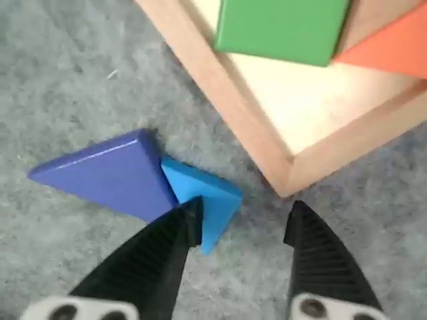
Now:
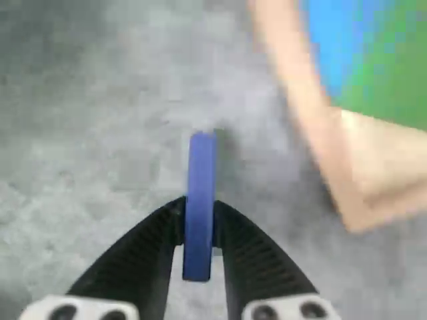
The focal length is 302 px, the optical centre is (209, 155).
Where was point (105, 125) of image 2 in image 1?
out of view
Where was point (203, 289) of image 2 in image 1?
hidden
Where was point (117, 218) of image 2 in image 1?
[40, 205]
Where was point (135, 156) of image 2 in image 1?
[37, 132]
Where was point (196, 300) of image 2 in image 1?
hidden
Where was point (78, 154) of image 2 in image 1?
out of view
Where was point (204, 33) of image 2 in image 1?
out of view
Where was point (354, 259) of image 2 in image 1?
hidden
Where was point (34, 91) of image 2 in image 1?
out of view
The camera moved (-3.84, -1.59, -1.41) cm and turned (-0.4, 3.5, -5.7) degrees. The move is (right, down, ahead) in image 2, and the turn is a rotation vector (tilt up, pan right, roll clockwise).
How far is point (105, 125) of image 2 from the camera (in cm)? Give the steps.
Same point in image 1: out of view, so can't triangulate
Estimated depth ≈ 11.5 cm
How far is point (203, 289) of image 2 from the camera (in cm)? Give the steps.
Same point in image 1: hidden, so can't triangulate
Estimated depth ≈ 15.9 cm
